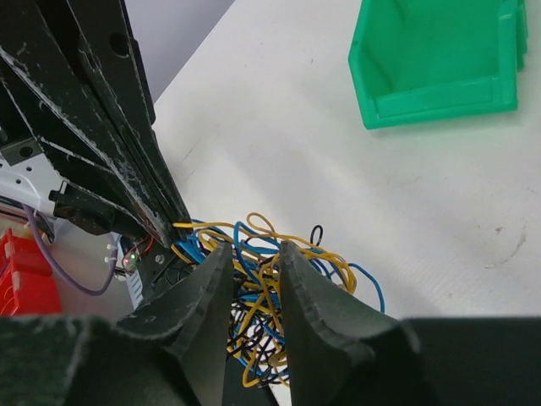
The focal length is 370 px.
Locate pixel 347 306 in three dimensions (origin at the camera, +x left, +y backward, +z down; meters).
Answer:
(-0.017, -0.083, 0.023)

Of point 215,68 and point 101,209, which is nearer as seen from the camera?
point 101,209

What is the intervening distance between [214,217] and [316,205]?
5.90 inches

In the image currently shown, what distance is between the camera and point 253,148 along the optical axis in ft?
1.560

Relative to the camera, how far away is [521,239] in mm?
264

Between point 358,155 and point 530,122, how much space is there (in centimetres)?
14.2

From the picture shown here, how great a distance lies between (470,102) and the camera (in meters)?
0.289

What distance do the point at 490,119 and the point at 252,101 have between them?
305mm

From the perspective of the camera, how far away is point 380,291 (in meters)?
0.307

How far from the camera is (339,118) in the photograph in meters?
0.408

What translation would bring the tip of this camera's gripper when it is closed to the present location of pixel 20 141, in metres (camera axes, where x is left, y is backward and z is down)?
(0.116, -0.024, -0.049)

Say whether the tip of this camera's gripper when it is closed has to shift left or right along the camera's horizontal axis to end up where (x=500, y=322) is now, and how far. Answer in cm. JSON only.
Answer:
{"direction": "right", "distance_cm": 2.7}

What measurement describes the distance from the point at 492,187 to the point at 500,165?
0.019 m

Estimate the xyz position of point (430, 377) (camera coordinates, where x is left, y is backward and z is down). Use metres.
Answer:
(-0.013, -0.030, 0.014)

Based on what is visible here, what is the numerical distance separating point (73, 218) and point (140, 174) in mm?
394

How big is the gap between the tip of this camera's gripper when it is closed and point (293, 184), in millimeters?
266

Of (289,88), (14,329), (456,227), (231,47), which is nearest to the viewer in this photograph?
(14,329)

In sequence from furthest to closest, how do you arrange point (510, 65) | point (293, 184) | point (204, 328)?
point (293, 184), point (510, 65), point (204, 328)

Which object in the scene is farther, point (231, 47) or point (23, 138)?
point (231, 47)

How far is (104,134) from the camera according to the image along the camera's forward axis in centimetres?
13.9

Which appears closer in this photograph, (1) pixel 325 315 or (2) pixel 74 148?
(1) pixel 325 315

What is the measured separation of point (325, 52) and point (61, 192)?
0.374 meters

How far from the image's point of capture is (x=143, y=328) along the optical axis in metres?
0.066

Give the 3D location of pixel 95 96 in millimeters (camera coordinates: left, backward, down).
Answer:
(69, -141, -42)

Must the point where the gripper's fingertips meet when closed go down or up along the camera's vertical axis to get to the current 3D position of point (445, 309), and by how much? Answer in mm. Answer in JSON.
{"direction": "down", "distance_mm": 60}

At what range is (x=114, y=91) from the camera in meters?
0.142

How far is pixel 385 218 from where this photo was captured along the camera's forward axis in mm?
331
